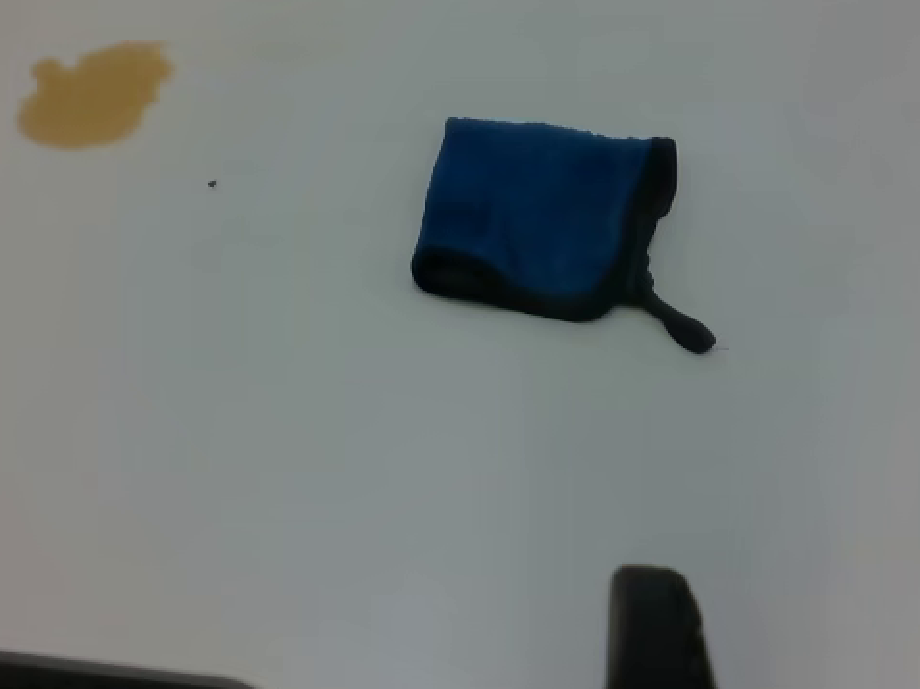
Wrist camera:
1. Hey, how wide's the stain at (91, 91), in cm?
Approx. 7.8 cm
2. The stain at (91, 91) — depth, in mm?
Approx. 617 mm
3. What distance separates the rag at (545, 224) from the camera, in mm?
Approx. 557 mm
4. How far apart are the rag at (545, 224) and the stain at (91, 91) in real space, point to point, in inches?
Approx. 10.0 in
